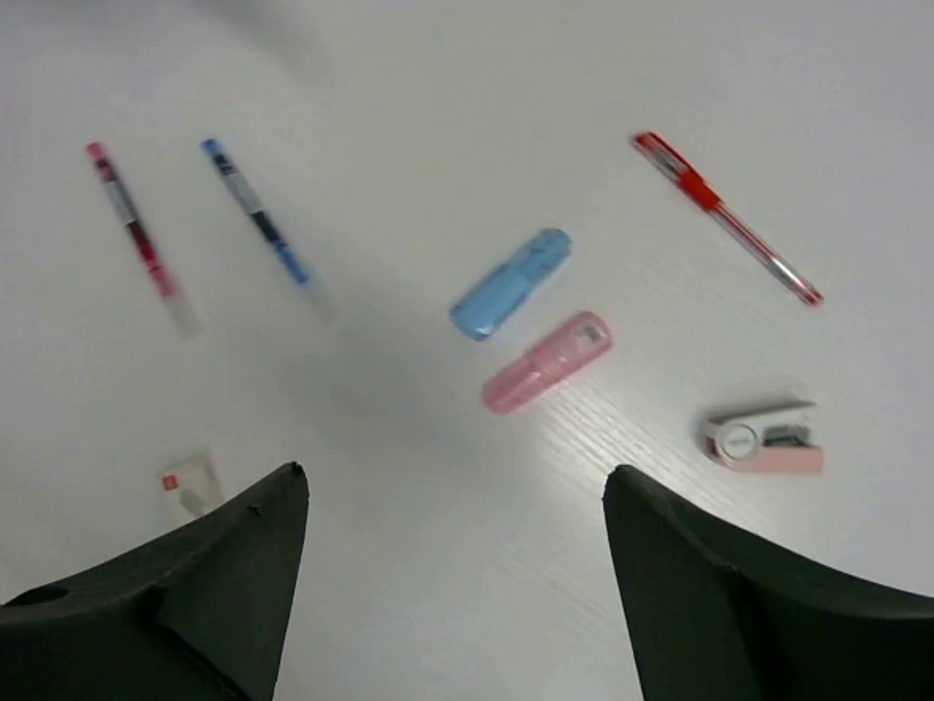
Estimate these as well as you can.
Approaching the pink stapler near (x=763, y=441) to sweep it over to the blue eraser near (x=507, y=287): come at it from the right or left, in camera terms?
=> Right
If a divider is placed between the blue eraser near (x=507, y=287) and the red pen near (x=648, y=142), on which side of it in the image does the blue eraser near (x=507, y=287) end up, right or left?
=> Left
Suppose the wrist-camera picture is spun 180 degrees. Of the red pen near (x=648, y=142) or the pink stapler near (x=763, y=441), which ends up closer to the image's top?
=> The pink stapler
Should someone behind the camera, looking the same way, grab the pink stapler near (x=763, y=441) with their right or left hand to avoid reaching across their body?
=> Right
